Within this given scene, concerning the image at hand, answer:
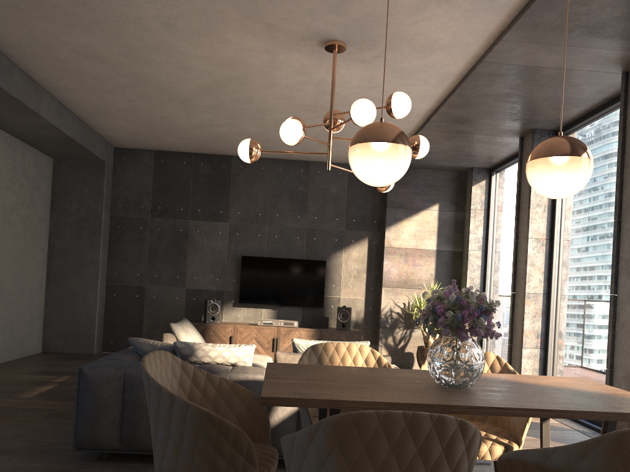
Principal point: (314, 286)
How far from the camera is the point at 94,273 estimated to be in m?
7.75

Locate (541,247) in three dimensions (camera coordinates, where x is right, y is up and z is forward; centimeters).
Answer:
(247, 42, 595)

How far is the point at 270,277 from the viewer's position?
8113 mm

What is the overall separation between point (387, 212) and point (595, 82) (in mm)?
3787

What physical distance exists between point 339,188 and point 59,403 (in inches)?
199

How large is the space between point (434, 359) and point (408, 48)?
3.14 metres

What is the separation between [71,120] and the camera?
21.2ft

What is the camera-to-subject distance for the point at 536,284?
5.94 metres

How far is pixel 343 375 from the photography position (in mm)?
2194

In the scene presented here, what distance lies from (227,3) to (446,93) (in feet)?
7.69

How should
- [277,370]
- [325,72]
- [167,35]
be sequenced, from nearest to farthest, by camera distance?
[277,370], [167,35], [325,72]

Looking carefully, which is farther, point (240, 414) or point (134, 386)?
point (134, 386)

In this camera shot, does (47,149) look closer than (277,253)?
Yes

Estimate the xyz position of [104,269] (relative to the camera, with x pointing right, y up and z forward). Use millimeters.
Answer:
(-3079, 239, 7961)

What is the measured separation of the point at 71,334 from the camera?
25.3ft

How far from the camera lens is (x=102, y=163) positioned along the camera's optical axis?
7.76 meters

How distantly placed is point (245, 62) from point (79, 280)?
448 cm

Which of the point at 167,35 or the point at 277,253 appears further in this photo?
the point at 277,253

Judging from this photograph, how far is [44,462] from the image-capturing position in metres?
3.20

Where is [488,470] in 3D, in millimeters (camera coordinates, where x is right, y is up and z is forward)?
(1127, -1199, 3524)

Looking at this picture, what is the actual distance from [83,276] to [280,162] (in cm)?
331

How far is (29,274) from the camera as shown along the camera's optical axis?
7.21 metres

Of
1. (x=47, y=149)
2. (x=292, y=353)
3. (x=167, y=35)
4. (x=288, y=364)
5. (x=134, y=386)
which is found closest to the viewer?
(x=288, y=364)
